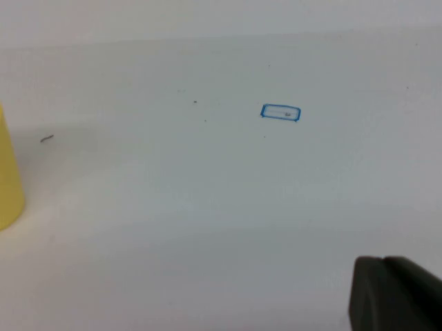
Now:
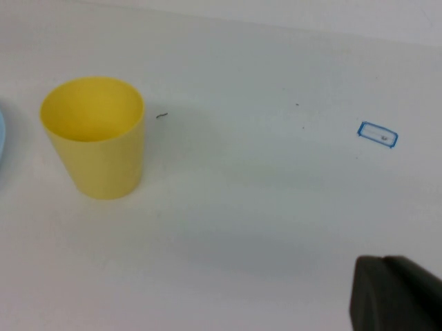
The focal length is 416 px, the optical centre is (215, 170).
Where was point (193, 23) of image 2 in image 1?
[74, 49]
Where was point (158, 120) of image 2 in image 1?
[42, 144]
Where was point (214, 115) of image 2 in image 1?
[106, 127]
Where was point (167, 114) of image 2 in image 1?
[52, 136]
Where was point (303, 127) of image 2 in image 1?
[204, 121]
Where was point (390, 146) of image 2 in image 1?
[295, 120]
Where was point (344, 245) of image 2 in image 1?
[266, 221]
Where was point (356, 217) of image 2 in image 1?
[274, 192]
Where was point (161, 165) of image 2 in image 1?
[49, 187]
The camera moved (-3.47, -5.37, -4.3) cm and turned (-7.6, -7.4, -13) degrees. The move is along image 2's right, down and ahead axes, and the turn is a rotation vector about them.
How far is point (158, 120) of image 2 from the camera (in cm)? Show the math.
In image 1: (42, 144)
Lens distortion: small
With the camera's turn undone = (42, 144) rotated by (7.6, 7.4, 13) degrees = (115, 59)
Parallax in y = 59 - 120 = -61 px
Pixels from centre = 59 - 170 = -111 px
Depth = (focal length * move down - pixels from centre * move ahead) / parallax = (416 * (-5.37) - (-111) * (-4.3)) / (-61) = (-2233.92 - 477.3) / (-61) = -2711.22 / (-61) = 44.4 cm
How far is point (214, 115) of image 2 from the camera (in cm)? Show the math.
In image 1: (106, 127)
Lens distortion: small
With the camera's turn undone = (106, 127) rotated by (7.6, 7.4, 13) degrees = (178, 55)
Parallax in y = 55 - 115 = -60 px
Pixels from centre = 55 - 170 = -115 px
Depth = (focal length * move down - pixels from centre * move ahead) / parallax = (416 * (-5.37) - (-115) * (-4.3)) / (-60) = (-2233.92 - 494.5) / (-60) = -2728.42 / (-60) = 45.5 cm
